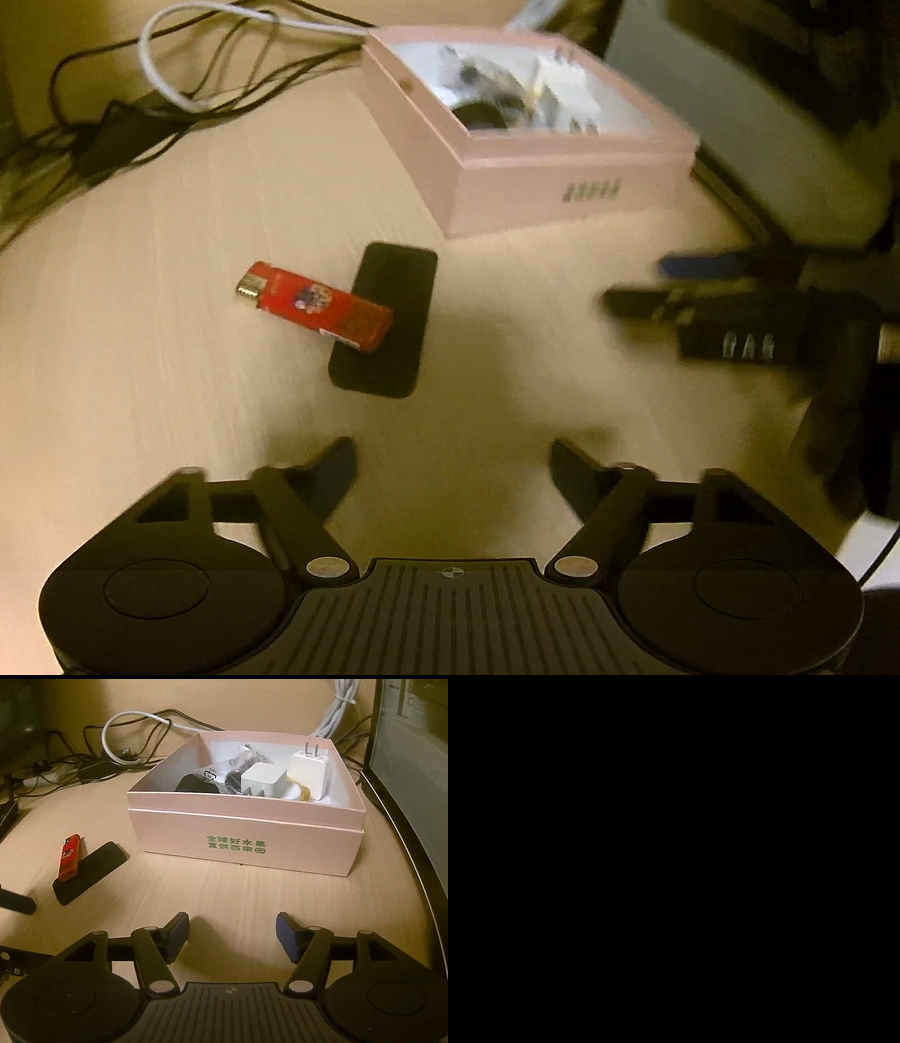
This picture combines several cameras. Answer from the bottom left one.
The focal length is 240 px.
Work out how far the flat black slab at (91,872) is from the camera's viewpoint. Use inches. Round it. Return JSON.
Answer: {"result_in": 8}
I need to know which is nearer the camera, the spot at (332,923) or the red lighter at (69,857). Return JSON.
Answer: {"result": "spot at (332,923)"}
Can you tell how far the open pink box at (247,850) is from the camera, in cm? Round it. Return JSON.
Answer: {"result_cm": 20}
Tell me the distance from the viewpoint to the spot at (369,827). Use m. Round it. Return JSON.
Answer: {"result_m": 0.23}
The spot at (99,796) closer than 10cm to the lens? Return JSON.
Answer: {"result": false}
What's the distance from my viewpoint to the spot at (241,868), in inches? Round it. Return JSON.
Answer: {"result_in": 8}
